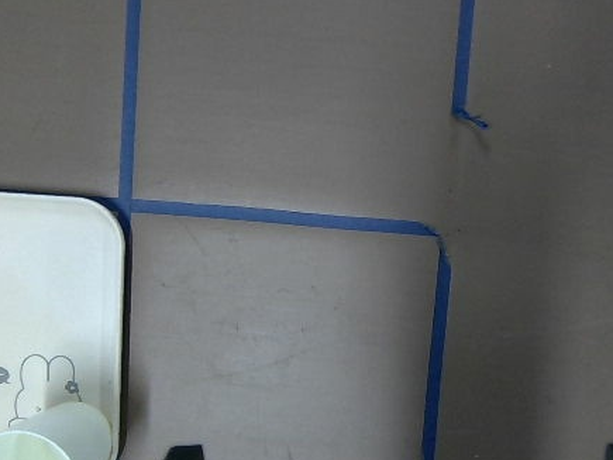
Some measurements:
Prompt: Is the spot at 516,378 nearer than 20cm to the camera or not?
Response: Nope

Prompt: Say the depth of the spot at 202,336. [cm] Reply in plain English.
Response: Along the camera's viewing axis, the spot at 202,336 is 50.2cm out.

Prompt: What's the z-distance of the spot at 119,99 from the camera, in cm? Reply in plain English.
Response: The depth at the spot at 119,99 is 49.1cm.

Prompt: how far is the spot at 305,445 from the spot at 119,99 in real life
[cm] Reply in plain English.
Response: The 3D distance between the spot at 119,99 and the spot at 305,445 comes to 29.3cm.

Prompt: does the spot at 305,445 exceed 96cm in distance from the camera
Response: Nope

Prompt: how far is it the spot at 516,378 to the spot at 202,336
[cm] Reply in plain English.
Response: Measured in 3D, the distance from the spot at 516,378 to the spot at 202,336 is 23.8cm.

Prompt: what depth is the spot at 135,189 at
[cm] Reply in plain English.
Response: The range from the camera to the spot at 135,189 is 49.7cm.

